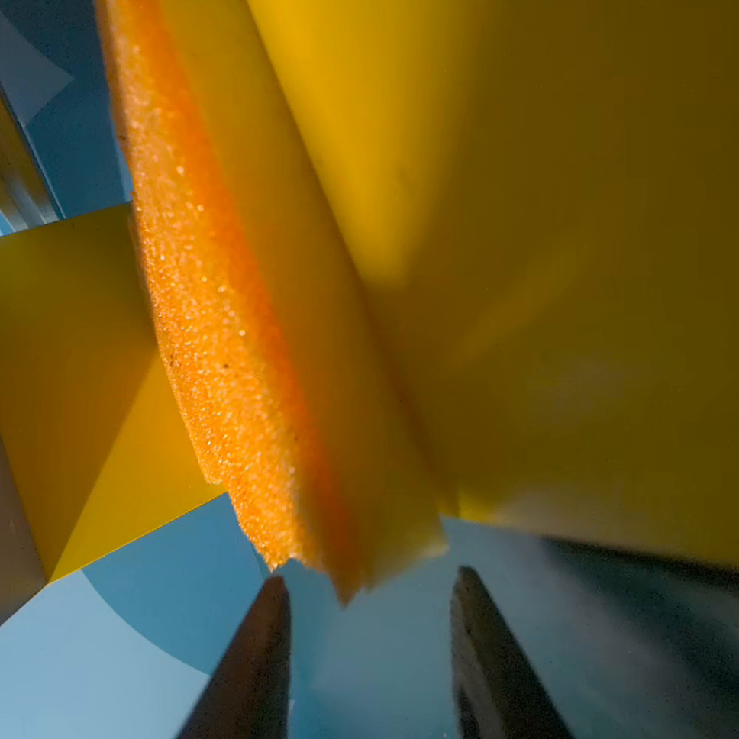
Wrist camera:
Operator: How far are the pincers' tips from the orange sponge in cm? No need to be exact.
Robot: Distance is 4 cm.
